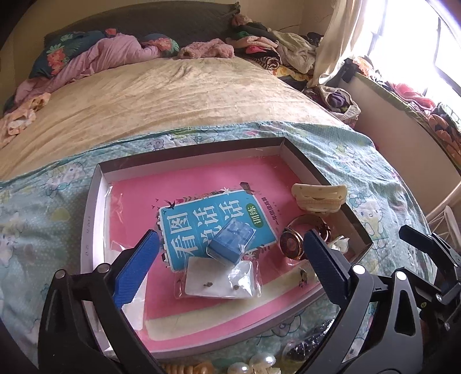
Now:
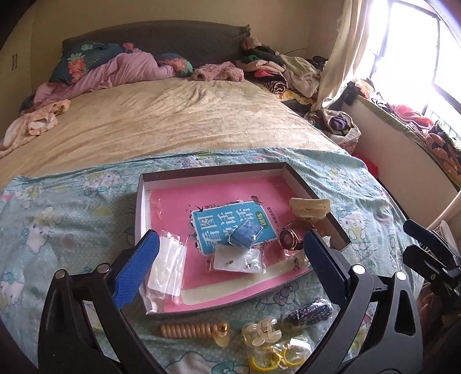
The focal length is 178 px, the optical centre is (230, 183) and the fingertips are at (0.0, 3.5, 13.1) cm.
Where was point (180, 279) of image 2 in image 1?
[143, 305]
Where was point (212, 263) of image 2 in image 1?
[184, 285]
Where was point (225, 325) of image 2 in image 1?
[203, 369]
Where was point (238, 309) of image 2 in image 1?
[222, 347]
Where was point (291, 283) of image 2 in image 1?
[297, 309]
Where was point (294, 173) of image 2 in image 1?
[295, 150]
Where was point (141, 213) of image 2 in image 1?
[96, 214]
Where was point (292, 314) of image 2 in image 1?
[296, 348]
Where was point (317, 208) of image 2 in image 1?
[329, 197]
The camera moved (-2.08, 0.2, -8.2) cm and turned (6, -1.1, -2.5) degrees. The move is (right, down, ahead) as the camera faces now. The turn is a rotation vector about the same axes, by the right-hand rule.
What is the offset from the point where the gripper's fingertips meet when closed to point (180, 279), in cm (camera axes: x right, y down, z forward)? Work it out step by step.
In image 1: (143, 305)
Lens distortion: too large to triangulate
Depth ≈ 18.2 cm
Right of the camera ≈ -5.9 cm
Down from the camera ≈ 11.4 cm
Offset = (right, down, depth) − fingertips = (-5.9, 11.4, 18.2) − (0.0, 3.5, 13.1) = (-5.9, 7.9, 5.1) cm
Between the fingers? no
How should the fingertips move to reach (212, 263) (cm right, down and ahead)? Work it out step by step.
In image 1: (184, 285)
Lens distortion: too large to triangulate
Depth ≈ 21.6 cm
Right of the camera ≈ -2.3 cm
Down from the camera ≈ 10.5 cm
Offset = (right, down, depth) − fingertips = (-2.3, 10.5, 21.6) − (0.0, 3.5, 13.1) = (-2.3, 7.0, 8.5) cm
Between the fingers? no
